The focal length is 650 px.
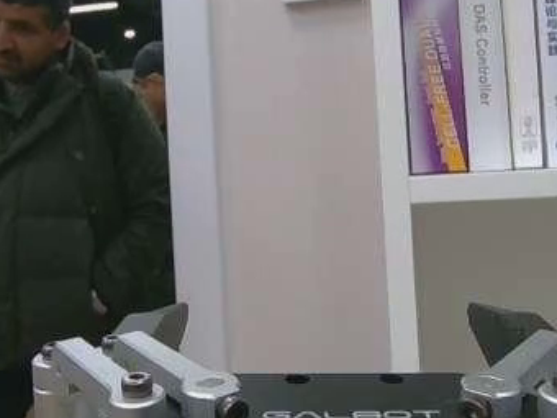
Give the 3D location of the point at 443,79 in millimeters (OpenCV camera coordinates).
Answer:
(122, -96, 468)

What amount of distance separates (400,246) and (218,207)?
0.317 metres

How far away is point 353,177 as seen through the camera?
0.672 metres

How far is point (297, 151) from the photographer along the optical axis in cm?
68.4

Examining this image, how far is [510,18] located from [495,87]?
0.050 metres

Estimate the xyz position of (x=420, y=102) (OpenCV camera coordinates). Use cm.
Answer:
(10.6, -8.0, 47.2)

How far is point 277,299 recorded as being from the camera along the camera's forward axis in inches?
27.51

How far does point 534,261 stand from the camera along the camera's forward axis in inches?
24.89

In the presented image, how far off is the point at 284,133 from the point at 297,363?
0.246 meters

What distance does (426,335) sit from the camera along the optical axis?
2.158 feet

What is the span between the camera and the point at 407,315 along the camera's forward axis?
0.423 m

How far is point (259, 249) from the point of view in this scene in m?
0.701

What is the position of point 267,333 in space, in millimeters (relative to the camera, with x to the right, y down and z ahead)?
(-11, 133, 704)

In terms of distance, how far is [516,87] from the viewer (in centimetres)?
45.1

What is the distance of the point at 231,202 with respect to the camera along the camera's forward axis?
0.705 meters

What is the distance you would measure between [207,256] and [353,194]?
0.562 ft

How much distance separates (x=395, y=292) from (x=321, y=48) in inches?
13.24
